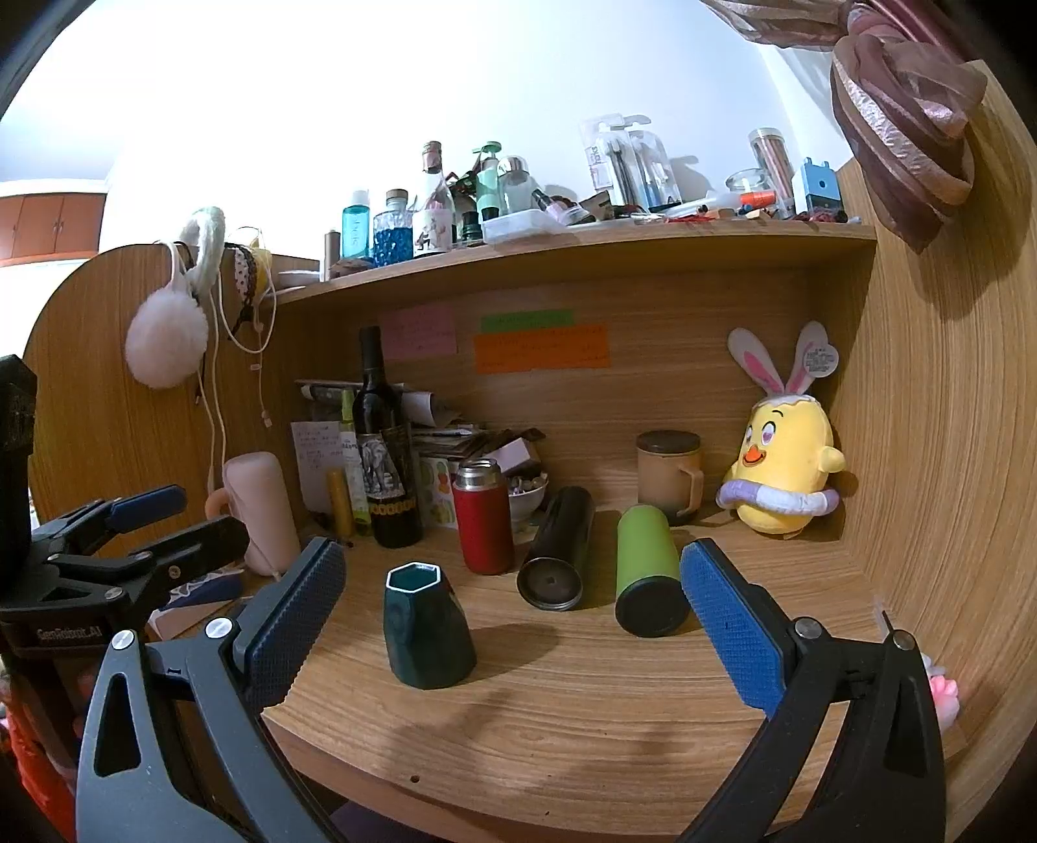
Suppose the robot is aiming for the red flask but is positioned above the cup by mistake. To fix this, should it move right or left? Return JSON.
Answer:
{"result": "left"}
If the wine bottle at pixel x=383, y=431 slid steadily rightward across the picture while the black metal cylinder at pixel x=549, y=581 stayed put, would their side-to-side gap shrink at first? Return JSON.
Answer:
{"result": "yes"}
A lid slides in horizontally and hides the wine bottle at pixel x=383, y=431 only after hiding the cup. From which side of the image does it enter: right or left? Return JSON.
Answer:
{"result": "right"}
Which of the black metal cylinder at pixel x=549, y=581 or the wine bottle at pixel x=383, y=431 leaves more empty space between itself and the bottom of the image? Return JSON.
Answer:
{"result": "the wine bottle"}
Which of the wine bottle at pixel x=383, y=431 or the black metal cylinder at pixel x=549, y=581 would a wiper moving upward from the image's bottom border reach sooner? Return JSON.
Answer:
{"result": "the black metal cylinder"}
